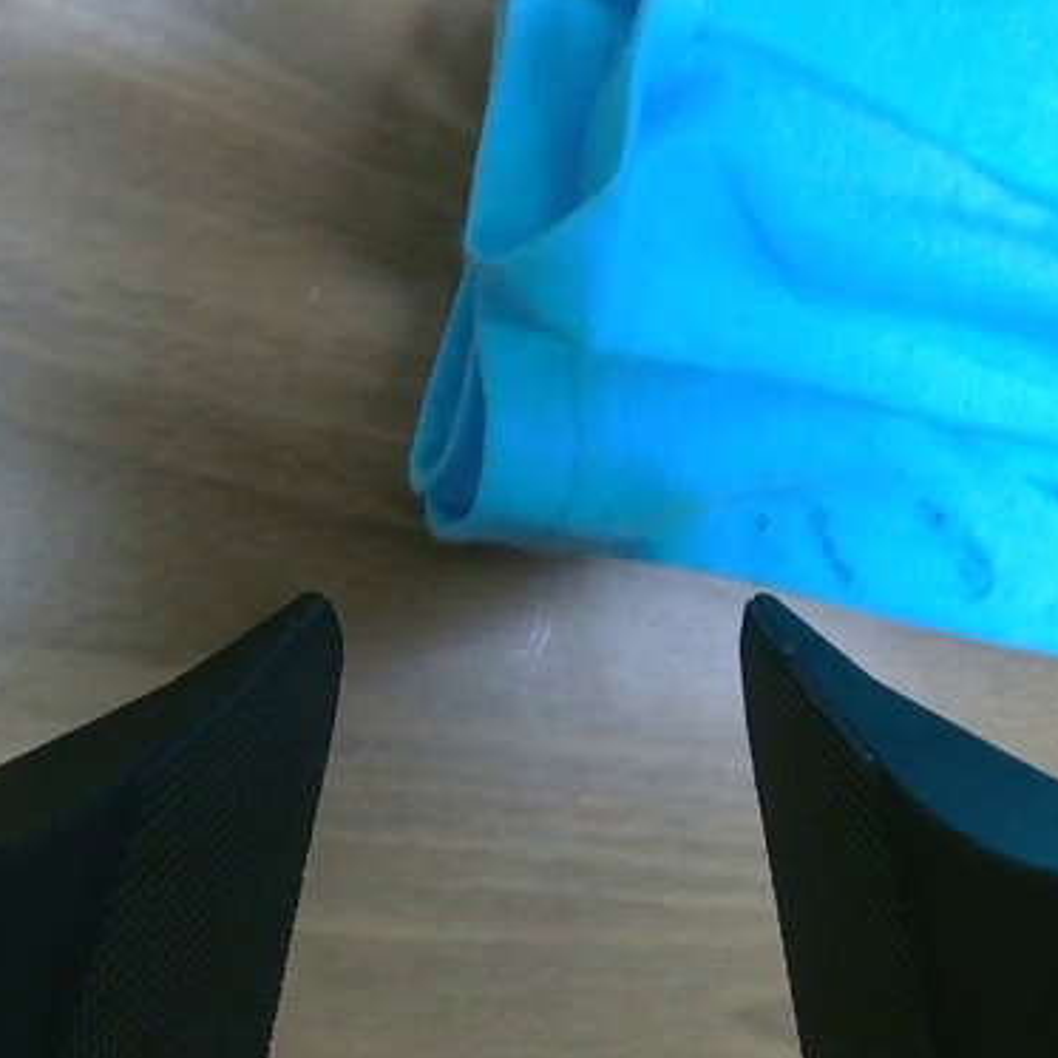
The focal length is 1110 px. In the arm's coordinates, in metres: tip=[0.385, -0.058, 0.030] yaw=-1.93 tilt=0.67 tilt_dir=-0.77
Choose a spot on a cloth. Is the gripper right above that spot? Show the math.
Cloth: at (974, 228)
Where the gripper would land: (506, 585)
Gap right in the image: about 0.070 m
Gap up in the image: about 0.050 m
Image right, in the arm's axes = (cos(yaw), sin(yaw)) = (cos(-1.93), sin(-1.93)) = (-0.352, -0.936)
Image up, in the arm's axes = (-sin(yaw), cos(yaw)) = (0.936, -0.352)
Move = gap right * image right + gap up * image up = 0.070 * (-0.352, -0.936) + 0.050 * (0.936, -0.352) = (0.022, -0.083) m
Target = tip + move = (0.385, -0.058) + (0.022, -0.083) = (0.407, -0.141) m
Length of the move = sqrt(0.022^2 + (-0.083)^2) = 0.086 m
Lined up (within 0.02 m)? 0.086 >= 0.02, so no
